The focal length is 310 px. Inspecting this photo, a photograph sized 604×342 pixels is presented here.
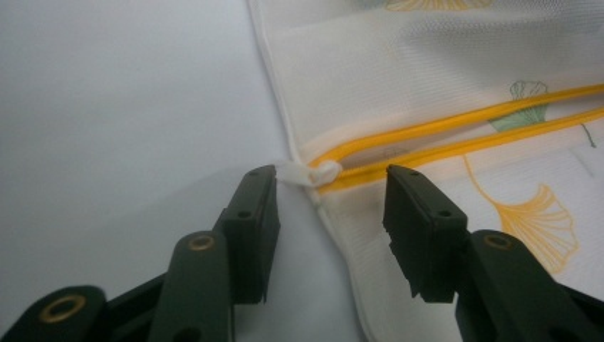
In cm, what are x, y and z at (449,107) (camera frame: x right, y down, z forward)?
(6.9, -3.0, 14.4)

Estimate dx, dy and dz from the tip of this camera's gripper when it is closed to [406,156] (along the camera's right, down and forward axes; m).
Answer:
(0.032, -0.014, 0.010)

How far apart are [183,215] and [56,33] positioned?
0.336 ft

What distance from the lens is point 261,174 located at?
0.304 feet

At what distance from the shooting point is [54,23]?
13.5 cm

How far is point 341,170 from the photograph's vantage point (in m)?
0.10

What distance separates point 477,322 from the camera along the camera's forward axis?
61 millimetres

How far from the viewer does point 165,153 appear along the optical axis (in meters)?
0.12

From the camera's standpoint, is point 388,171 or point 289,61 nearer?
point 388,171

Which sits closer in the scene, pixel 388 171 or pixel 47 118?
pixel 388 171

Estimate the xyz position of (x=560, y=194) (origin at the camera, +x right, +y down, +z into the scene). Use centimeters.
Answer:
(12.0, 1.1, 14.3)

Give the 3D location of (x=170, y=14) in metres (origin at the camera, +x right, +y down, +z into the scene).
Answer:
(-0.064, -0.076, 0.149)

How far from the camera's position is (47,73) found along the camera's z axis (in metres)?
0.12

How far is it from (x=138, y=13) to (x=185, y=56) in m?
0.04

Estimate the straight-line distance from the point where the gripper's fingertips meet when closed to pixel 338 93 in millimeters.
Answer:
40

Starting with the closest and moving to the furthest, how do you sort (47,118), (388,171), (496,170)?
(388,171) → (47,118) → (496,170)

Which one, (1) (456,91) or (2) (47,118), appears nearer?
(2) (47,118)

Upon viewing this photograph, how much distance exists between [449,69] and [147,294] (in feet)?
0.49

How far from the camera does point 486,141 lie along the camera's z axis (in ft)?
0.48

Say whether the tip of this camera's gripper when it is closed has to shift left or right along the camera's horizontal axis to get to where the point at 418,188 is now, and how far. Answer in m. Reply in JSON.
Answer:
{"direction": "right", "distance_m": 0.022}

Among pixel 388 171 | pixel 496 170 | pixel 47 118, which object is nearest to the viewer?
pixel 388 171

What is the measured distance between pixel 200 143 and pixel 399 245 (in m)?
0.08

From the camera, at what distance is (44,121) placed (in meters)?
0.11

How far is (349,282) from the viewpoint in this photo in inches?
3.91

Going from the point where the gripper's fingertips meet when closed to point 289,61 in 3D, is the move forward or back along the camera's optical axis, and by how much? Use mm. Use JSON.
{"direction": "forward", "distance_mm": 32}

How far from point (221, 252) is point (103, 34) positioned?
129 millimetres

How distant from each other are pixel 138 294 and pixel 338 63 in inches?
4.39
